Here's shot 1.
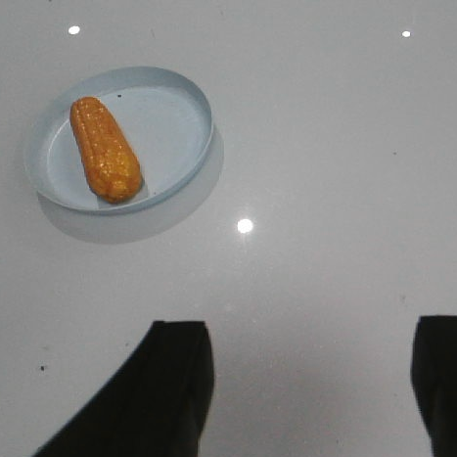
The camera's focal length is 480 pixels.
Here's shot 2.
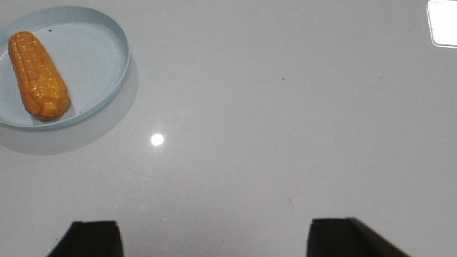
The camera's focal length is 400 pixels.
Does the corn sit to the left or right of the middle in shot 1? left
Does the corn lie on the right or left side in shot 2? left
